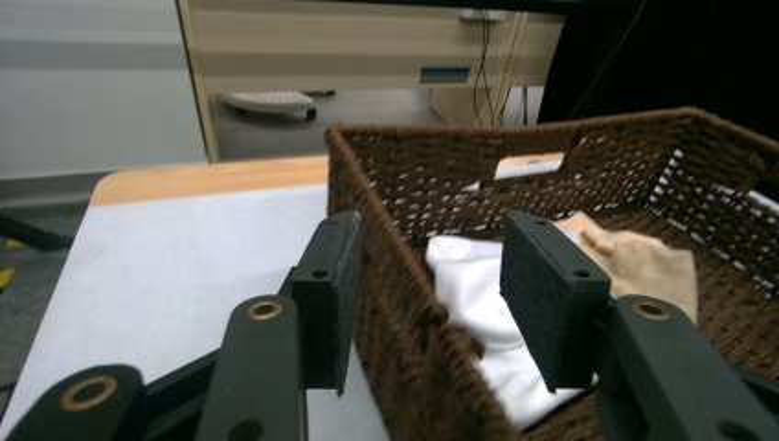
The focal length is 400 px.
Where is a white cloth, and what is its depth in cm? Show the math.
Location: (456, 271)
Edges: (451, 238), (546, 414)
Size in the image = sqrt((546 - 451)**2 + (414 - 238)**2) = 200 px
True size ~ 15.6 cm
Distance from the camera = focal length * true size / size in the image = 400 * 15.6 / 200 = 31.2 cm
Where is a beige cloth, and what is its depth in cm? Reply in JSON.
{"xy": [651, 271], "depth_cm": 31.1}
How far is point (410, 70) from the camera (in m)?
1.55
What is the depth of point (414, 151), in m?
0.31
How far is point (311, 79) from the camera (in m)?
1.45
